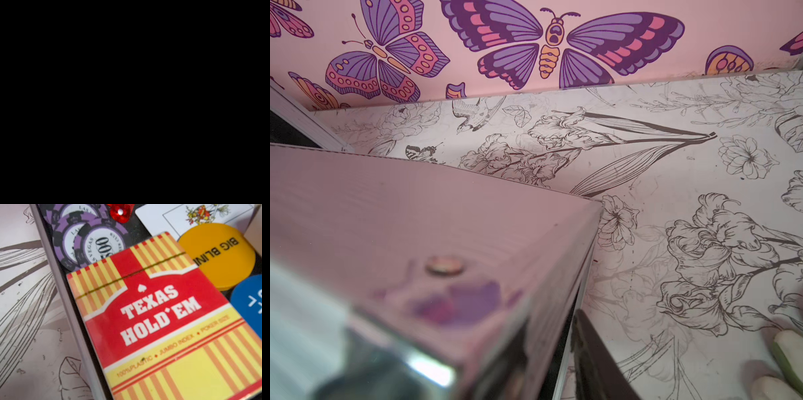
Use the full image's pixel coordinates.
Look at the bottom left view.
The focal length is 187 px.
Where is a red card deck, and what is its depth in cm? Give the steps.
Position in the image: (164, 344)
Edge pixels: (101, 371), (224, 297)
Apparent span = √((224 - 101)² + (371 - 297)²) = 144 px
Physical span ≈ 6.4 cm
Distance from the camera = focal length × physical span / apparent span = 187 × 6.4 / 144 = 8.3 cm
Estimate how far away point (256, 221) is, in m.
0.101
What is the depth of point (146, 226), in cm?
13.2
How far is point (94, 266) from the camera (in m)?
0.104
